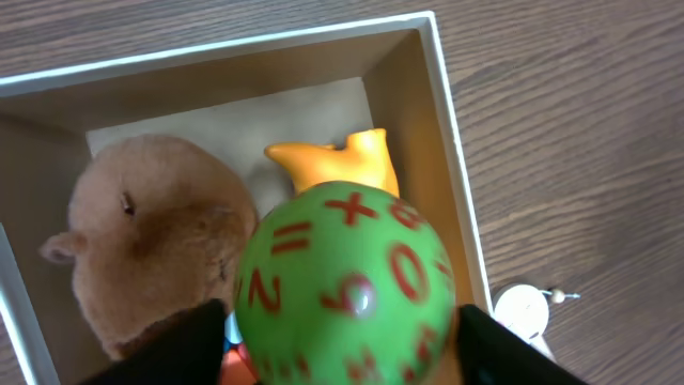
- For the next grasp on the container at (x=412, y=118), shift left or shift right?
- Right.
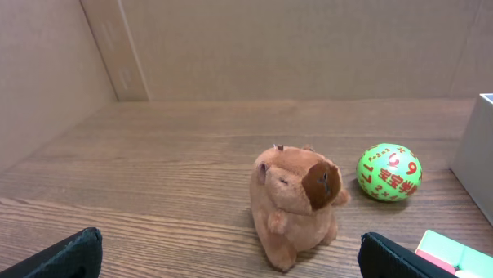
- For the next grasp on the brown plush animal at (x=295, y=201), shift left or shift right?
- Right.
